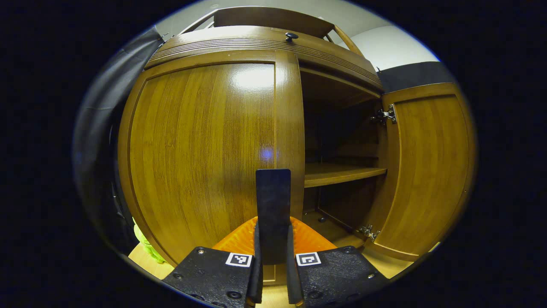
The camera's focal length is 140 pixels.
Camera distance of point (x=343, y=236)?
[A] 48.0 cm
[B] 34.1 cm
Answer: B
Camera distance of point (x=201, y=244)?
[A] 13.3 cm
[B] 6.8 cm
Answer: A
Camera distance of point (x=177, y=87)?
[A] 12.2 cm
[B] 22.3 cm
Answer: A
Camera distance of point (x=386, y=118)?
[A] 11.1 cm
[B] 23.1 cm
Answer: B
